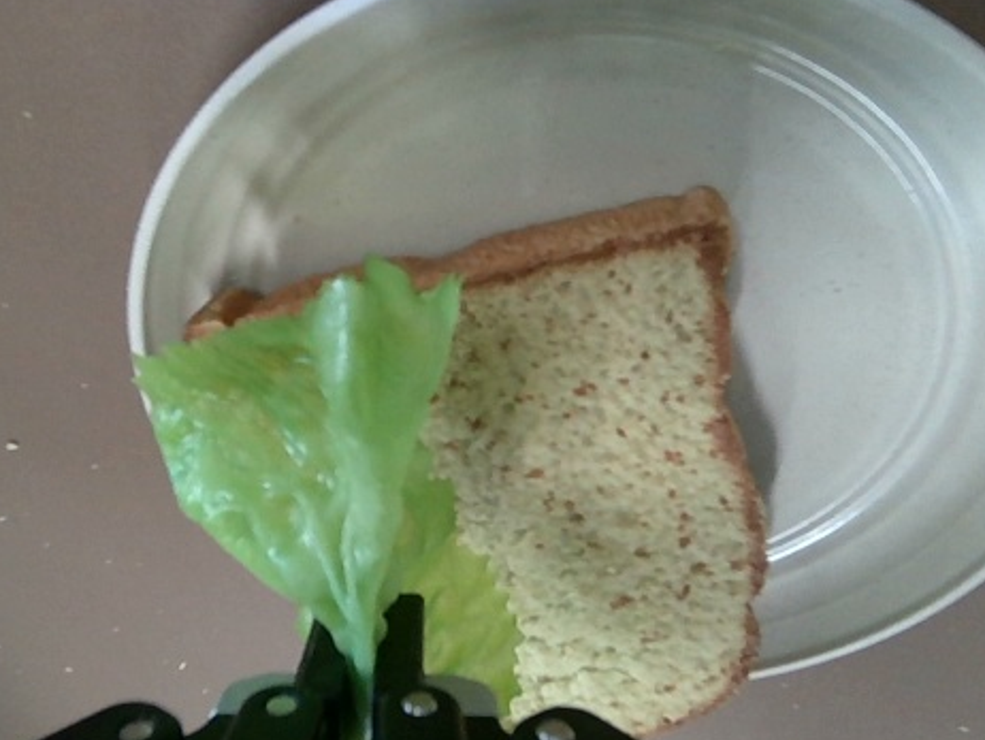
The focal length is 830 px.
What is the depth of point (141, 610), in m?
0.31
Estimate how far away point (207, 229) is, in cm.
17.2
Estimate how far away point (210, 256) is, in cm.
17.8
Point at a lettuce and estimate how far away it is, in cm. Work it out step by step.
Position in the image: (288, 416)
Opposite edges: (295, 316), (362, 714)
Apparent size = sqrt((362 - 295)^2 + (714 - 316)^2) = 404 px
Real size ≈ 6.9 cm
Distance from the camera = focal length * real size / apparent size = 830 * 6.9 / 404 = 14.2 cm
